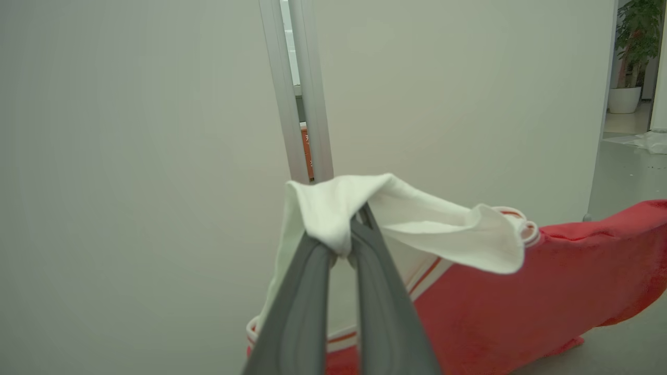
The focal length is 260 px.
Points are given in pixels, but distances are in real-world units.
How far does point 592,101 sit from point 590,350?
0.664m

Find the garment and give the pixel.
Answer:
(521, 297)

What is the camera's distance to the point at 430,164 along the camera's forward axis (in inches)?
20.98

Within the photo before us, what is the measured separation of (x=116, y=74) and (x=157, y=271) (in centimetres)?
30.2

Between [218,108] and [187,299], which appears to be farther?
[187,299]

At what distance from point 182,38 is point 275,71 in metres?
0.136

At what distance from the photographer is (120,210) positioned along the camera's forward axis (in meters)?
0.368

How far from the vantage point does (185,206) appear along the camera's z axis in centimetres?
39.7

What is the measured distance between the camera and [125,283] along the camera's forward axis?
39.0 centimetres

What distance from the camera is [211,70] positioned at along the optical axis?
0.372 meters

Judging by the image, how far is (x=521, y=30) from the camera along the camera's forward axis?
1.776 feet

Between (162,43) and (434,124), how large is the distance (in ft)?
1.589

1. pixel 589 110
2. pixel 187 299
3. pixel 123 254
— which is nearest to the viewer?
pixel 123 254

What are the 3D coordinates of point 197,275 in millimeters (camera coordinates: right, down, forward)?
(-231, 164, 425)

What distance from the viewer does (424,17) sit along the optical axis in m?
0.464

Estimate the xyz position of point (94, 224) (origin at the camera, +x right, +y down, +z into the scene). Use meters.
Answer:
(-0.353, 0.066, 0.360)

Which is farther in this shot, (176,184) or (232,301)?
(232,301)

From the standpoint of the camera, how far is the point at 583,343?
36.6 cm
